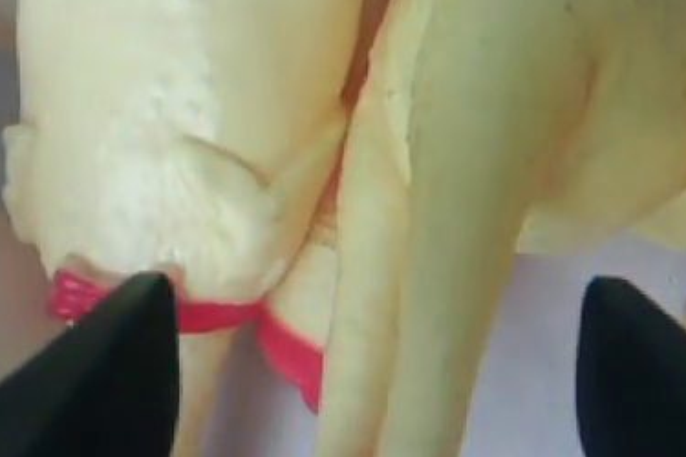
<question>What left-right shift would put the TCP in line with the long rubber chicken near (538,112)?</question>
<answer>right by 2.8 cm</answer>
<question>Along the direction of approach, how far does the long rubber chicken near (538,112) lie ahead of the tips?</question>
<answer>4.6 cm</answer>
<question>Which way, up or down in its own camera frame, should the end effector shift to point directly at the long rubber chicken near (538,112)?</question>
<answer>up</answer>
